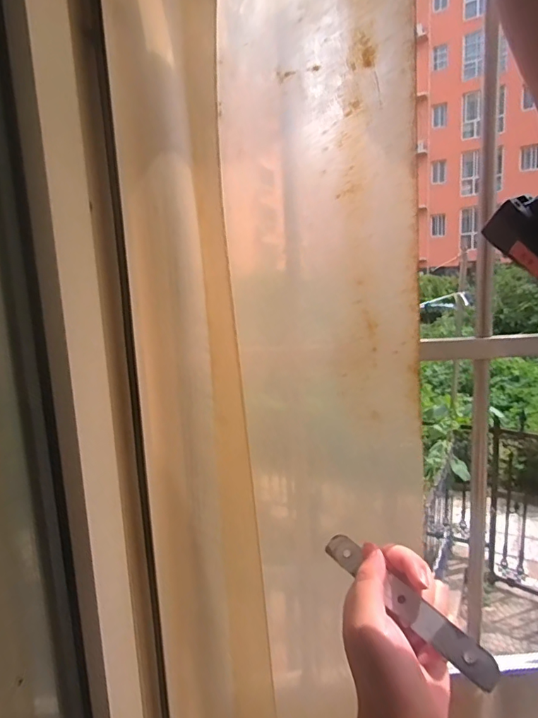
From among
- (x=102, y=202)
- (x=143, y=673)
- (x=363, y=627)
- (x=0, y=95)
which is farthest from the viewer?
(x=143, y=673)

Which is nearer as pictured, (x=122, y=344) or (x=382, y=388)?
(x=382, y=388)

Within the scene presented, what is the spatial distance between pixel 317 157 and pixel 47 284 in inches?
8.69

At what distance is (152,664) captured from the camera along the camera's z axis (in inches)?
19.72

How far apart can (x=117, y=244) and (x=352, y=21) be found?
0.26 meters

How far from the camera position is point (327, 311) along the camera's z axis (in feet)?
1.24

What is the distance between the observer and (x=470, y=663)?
29.1 centimetres

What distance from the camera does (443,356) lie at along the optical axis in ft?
1.85

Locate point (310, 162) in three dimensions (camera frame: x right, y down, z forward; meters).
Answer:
(0.033, -0.156, 0.364)

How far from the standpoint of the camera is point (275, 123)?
370mm

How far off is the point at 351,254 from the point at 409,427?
139 mm

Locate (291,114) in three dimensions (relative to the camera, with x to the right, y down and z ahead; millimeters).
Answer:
(18, -193, 363)

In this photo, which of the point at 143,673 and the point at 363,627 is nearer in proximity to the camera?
the point at 363,627

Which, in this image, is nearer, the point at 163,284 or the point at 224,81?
the point at 224,81

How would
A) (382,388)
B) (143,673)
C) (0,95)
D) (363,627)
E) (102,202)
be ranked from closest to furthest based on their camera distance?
(0,95) → (363,627) → (382,388) → (102,202) → (143,673)

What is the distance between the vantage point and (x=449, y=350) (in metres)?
0.56

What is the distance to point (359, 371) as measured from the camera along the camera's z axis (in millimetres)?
371

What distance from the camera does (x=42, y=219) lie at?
0.28 metres

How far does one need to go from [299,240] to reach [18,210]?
0.664 feet

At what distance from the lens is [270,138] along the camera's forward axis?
1.224ft

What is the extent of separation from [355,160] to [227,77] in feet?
0.43

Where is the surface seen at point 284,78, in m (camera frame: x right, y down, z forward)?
(0.012, -0.220, 0.360)

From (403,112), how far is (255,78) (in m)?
0.13
